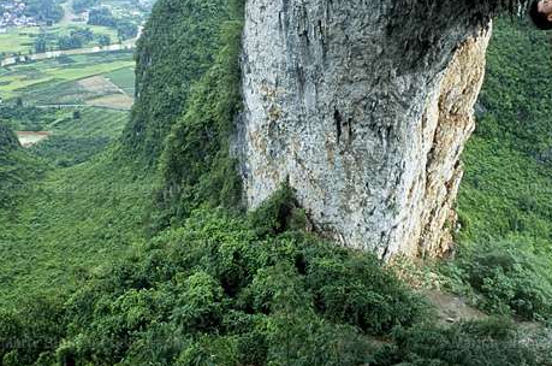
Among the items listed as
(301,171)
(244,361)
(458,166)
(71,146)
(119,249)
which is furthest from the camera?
(71,146)

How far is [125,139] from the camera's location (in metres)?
25.1

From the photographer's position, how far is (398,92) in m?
8.94

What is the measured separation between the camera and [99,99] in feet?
161

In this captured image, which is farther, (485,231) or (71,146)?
(71,146)

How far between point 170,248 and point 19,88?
4885 centimetres

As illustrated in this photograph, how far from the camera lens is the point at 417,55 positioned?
859 centimetres

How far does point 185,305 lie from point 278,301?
55.0 inches

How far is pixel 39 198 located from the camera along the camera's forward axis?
24592mm

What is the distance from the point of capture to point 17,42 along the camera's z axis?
73.0 m

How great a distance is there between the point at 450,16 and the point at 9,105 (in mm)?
46897

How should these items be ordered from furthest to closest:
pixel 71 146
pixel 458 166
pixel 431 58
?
pixel 71 146
pixel 458 166
pixel 431 58

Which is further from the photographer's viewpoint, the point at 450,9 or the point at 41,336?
the point at 41,336

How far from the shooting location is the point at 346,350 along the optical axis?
22.0ft

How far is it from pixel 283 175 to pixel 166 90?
1315cm

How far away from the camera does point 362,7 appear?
26.3ft

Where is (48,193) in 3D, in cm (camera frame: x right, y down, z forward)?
(-971, 38, 2479)

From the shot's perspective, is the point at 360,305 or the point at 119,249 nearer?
the point at 360,305

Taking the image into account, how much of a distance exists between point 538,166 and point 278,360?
1392cm

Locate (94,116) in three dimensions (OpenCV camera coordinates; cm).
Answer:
(-1362, -513, 4283)

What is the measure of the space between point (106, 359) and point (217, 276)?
6.62 ft

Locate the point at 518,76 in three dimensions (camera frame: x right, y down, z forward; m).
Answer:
(8.27, -3.62, 18.13)

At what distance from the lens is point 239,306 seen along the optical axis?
27.7 feet
